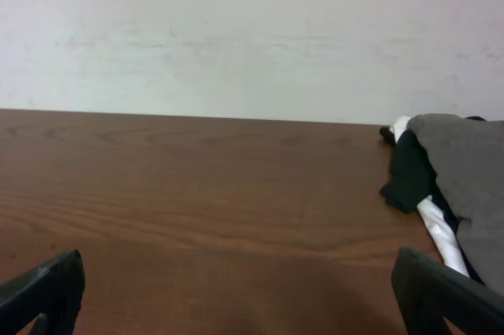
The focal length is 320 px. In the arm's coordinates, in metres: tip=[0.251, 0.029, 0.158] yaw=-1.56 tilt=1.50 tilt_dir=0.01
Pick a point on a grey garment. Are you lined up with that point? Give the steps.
Grey garment: pixel (487, 155)
Where the gripper would land if lowered straight down: below the picture
Error right in the picture ≈ 0.302 m
Error up in the picture ≈ 0.273 m
Picture right, in the arm's axes = (cos(yaw), sin(yaw)) = (cos(-1.56), sin(-1.56)) = (0.011, -1.000)
Picture up, in the arm's axes = (-sin(yaw), cos(yaw)) = (1.000, 0.011)
Move = error right * picture right + error up * picture up = 0.302 * (0.011, -1.000) + 0.273 * (1.000, 0.011) = (0.276, -0.299) m
Goal = tip + move = (0.251, 0.029) + (0.276, -0.299) = (0.527, -0.270) m
Length of the move = sqrt(0.276^2 + (-0.299)^2) = 0.407 m
Lined up (within 0.02 m)? 0.407 >= 0.02, so no
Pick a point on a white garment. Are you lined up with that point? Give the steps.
White garment: pixel (439, 229)
Where the gripper would land if lowered straight down: below the picture
Error right in the picture ≈ 0.208 m
Error up in the picture ≈ 0.189 m
Picture right, in the arm's axes = (cos(yaw), sin(yaw)) = (cos(-1.56), sin(-1.56)) = (0.011, -1.000)
Picture up, in the arm's axes = (-sin(yaw), cos(yaw)) = (1.000, 0.011)
Move = error right * picture right + error up * picture up = 0.208 * (0.011, -1.000) + 0.189 * (1.000, 0.011) = (0.191, -0.206) m
Goal = tip + move = (0.251, 0.029) + (0.191, -0.206) = (0.442, -0.177) m
Length of the move = sqrt(0.191^2 + (-0.206)^2) = 0.281 m
Lined up (within 0.02 m)? 0.281 >= 0.02, so no
